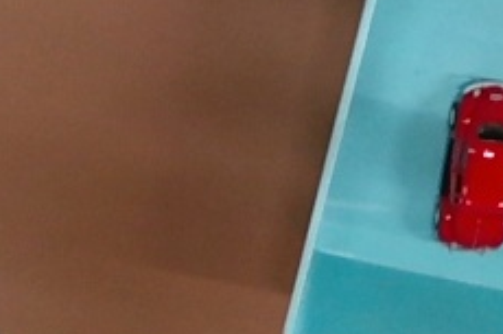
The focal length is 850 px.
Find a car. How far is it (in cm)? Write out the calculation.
Pixel: (490, 118)
Endpoints: (472, 247), (495, 81)
Size in pixels = √((495 - 472)² + (247 - 81)²) = 168 px
Physical size ≈ 10.5 cm
Depth = focal length · physical size / size in pixels = 850 · 10.5 / 168 = 53.1 cm
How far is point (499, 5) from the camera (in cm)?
51.2
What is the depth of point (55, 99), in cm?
53.5
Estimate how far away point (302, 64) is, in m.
0.526
